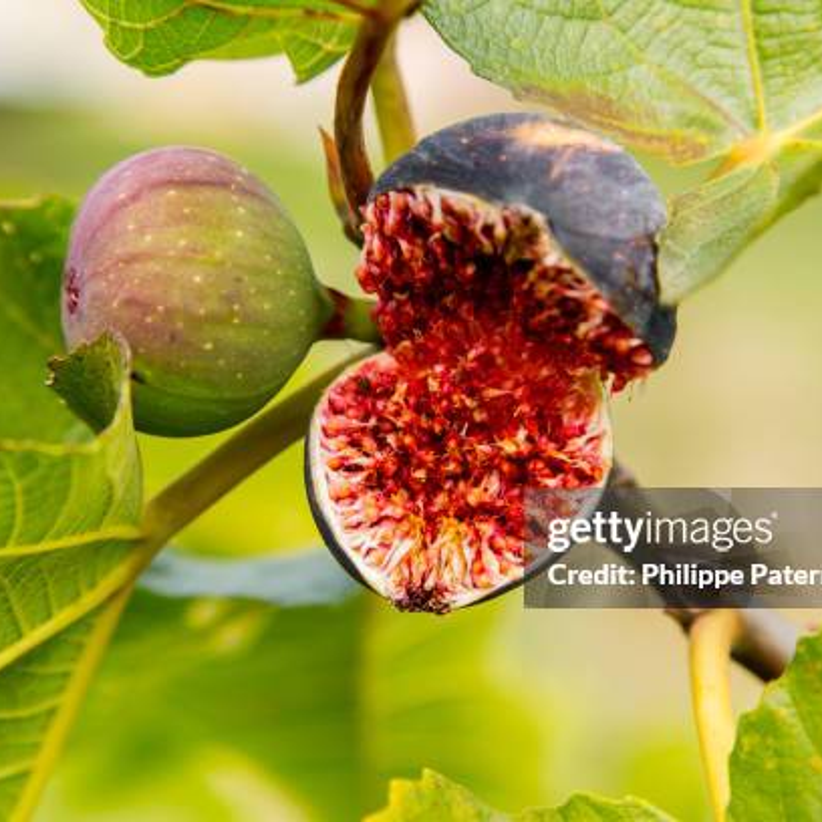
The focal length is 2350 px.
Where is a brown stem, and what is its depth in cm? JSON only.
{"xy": [754, 623], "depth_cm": 35.4}
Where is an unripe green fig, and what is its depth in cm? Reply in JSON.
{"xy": [192, 287], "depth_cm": 32.4}
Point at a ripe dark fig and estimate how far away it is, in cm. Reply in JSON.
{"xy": [484, 353], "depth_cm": 34.6}
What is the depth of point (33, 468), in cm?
31.6
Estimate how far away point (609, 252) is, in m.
0.312
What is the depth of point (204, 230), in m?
0.327
